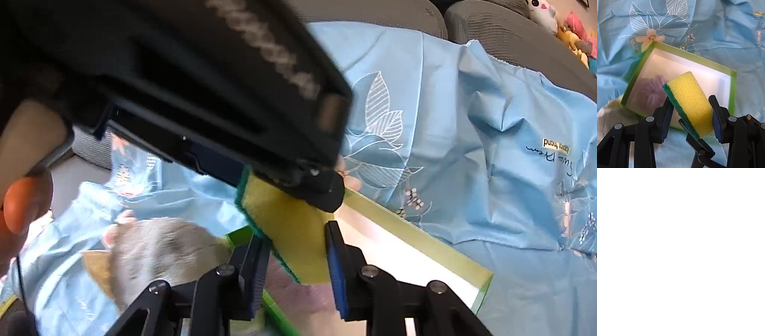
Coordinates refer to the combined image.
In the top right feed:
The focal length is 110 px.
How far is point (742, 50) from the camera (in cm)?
52.3
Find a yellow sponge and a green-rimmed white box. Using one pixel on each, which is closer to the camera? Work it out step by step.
Yellow sponge: pixel (690, 96), depth ≈ 9.8 cm
Green-rimmed white box: pixel (733, 90), depth ≈ 30.1 cm
Compare the depths: 9.8 < 30.1
Closer: yellow sponge
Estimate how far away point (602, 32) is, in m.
0.19
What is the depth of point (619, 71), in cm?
28.6
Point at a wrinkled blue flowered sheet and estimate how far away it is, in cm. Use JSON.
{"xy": [603, 18], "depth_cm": 17.1}
